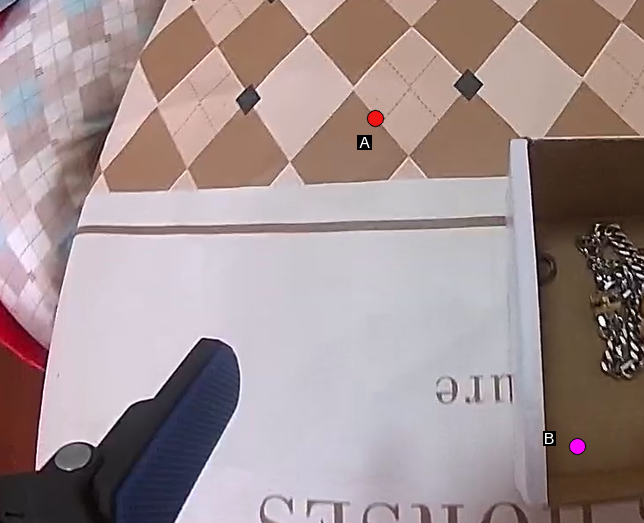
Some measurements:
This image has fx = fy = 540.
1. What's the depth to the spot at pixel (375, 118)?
26.4 centimetres from the camera.
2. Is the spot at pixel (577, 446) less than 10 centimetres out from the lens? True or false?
False
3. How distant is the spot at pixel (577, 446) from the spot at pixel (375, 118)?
approx 18.2 centimetres
